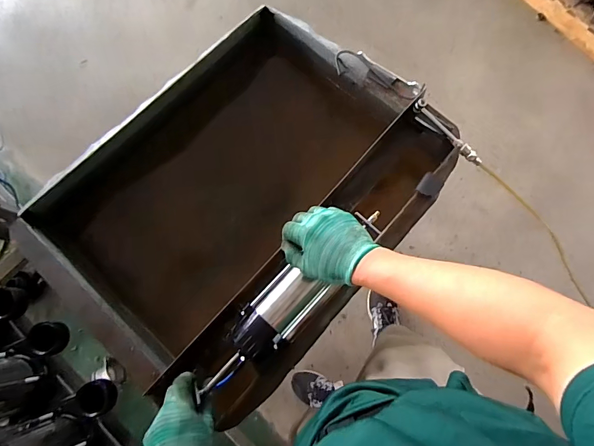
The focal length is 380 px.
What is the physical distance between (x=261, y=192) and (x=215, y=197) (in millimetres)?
120

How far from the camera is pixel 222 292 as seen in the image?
35.52 inches

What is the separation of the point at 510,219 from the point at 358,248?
1.209 meters

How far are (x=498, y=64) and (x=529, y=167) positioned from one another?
1.773ft

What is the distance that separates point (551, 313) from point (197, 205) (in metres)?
0.794

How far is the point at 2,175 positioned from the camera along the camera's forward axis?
5.343 ft

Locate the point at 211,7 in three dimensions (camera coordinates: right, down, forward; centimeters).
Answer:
(-41.4, -104.8, 183.5)

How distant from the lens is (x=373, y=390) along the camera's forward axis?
1.660 feet

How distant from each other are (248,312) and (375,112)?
0.528 meters

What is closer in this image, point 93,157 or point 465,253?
point 93,157

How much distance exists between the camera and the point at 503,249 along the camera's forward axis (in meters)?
1.465

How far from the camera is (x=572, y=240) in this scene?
4.984 feet

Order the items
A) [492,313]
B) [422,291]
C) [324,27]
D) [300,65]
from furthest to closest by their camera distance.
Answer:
[324,27]
[300,65]
[422,291]
[492,313]

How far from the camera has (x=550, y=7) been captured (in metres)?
1.650

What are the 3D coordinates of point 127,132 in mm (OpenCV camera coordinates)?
(-367, -197, 836)

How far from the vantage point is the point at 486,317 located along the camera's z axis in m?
0.373

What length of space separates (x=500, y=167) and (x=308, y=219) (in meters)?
1.247

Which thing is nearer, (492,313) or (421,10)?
(492,313)

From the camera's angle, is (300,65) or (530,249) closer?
(300,65)

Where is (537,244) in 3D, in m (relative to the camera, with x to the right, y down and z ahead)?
(0.923, 0.082, 1.440)

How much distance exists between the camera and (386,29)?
64.54 inches

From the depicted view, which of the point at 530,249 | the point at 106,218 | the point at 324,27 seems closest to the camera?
the point at 106,218

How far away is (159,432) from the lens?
554 mm
